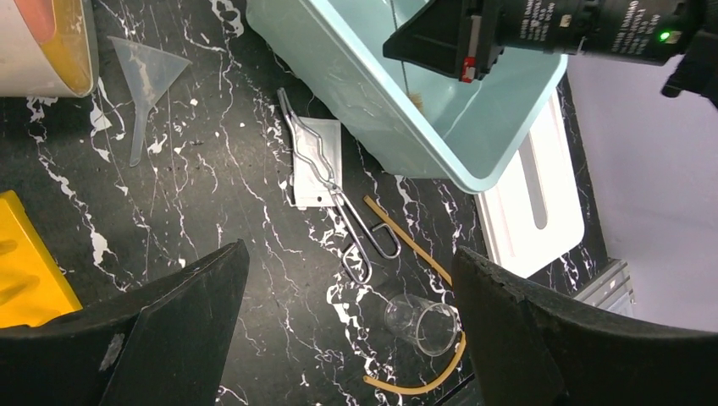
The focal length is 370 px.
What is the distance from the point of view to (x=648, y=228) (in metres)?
0.636

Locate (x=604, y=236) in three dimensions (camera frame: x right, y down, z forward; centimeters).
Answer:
(47.1, 5.6, 67.7)

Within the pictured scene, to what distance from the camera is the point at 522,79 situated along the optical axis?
40.7 cm

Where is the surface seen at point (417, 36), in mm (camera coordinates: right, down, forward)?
(54, -142, 303)

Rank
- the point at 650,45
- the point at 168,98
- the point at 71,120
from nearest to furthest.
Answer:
the point at 650,45, the point at 71,120, the point at 168,98

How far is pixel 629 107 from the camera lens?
59.1 cm

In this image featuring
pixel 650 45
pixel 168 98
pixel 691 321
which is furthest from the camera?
pixel 691 321

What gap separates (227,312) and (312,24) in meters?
0.235

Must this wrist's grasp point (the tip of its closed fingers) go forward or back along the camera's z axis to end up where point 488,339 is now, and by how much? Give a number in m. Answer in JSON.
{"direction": "back", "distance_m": 0.042}

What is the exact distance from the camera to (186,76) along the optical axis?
0.346 meters

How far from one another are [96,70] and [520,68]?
41.7cm

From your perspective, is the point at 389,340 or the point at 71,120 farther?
the point at 389,340

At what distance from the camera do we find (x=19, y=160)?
0.289 metres

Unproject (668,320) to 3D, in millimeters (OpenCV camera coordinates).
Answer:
(589, 214, 674)

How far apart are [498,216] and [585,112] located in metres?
0.293

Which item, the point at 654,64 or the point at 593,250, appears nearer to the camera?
the point at 654,64

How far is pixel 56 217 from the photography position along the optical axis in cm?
29.9

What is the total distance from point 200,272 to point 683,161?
72.3 centimetres

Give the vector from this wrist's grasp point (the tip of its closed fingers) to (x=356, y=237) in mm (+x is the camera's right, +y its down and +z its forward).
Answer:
(7, 18, 278)

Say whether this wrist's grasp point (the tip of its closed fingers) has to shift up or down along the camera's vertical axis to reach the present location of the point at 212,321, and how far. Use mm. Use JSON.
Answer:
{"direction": "down", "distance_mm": 18}

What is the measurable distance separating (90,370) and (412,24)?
313mm

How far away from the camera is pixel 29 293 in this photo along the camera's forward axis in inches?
11.00

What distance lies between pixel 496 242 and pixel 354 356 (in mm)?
257

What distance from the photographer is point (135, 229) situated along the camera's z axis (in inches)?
12.84

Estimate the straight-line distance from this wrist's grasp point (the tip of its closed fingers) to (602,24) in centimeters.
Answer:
21.9

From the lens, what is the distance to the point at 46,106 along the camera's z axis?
0.297 m
